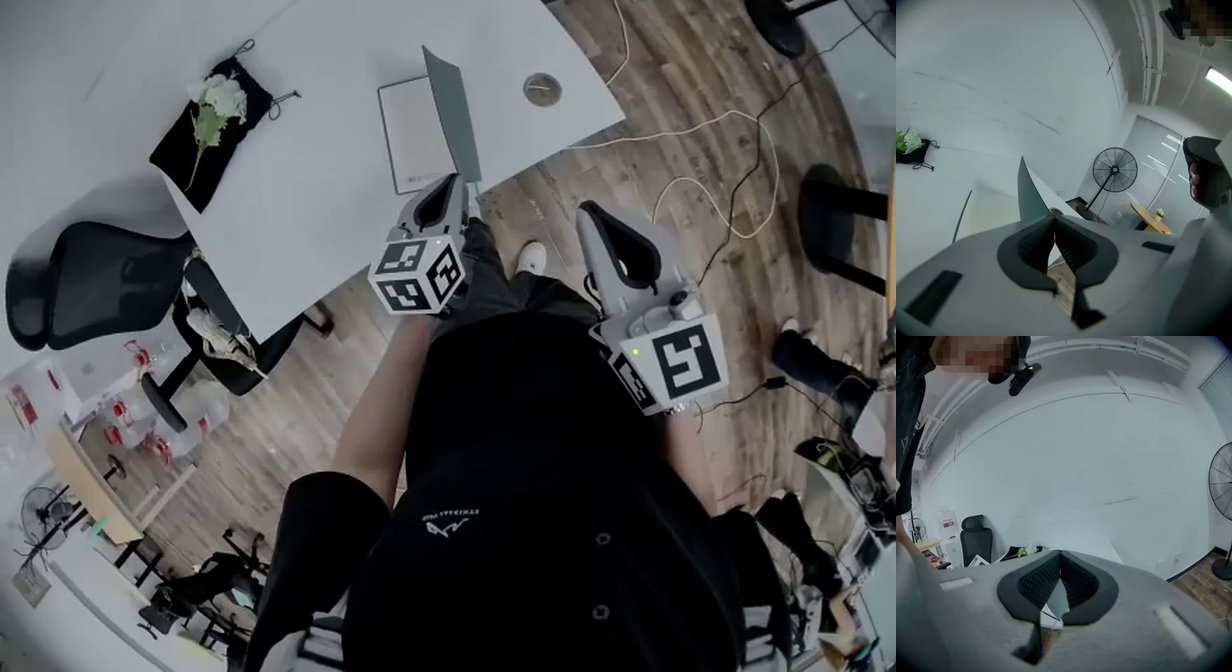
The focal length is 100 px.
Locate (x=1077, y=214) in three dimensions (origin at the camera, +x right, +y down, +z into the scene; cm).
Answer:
(6.4, 20.3, 40.9)

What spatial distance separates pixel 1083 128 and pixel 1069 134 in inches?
9.48

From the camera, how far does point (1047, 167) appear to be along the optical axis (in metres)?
0.95

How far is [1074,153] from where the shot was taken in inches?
46.76

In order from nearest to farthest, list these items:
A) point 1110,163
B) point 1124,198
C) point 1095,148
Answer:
point 1095,148 → point 1110,163 → point 1124,198

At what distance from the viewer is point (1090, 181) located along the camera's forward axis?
224.6 cm

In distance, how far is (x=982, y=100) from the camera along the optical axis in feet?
1.07

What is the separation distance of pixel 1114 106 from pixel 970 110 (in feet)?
5.92

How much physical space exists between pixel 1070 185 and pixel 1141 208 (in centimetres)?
127.3

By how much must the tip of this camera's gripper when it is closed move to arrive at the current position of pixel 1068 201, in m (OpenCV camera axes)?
(0.098, 0.633, 1.862)

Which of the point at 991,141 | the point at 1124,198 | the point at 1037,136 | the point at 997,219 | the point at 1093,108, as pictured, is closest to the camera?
the point at 997,219

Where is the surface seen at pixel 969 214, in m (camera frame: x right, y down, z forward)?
(-0.219, 0.111, 0.162)

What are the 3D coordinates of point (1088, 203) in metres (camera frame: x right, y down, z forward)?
(0.567, 0.816, 2.246)

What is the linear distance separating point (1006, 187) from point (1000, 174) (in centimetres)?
9.1

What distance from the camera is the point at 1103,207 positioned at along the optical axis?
83.24 inches

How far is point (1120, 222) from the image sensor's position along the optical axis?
190.4 cm

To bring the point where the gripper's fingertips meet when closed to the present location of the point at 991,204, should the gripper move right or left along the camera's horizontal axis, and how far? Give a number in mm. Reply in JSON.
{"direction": "left", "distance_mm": 199}

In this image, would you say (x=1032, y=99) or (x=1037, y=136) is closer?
(x=1032, y=99)

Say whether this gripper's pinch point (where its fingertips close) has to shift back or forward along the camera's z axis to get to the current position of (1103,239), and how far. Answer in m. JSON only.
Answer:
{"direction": "back", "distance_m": 0.048}

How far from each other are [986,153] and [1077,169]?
1.18m

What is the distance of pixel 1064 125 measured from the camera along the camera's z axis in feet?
2.72

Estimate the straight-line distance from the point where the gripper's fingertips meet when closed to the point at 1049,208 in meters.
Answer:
0.27

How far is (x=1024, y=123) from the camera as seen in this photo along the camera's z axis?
565 mm

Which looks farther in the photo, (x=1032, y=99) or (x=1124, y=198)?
(x=1124, y=198)

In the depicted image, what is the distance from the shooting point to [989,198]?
24.5 centimetres

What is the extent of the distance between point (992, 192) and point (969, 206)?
0.10 meters

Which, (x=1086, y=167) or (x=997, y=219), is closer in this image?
(x=997, y=219)
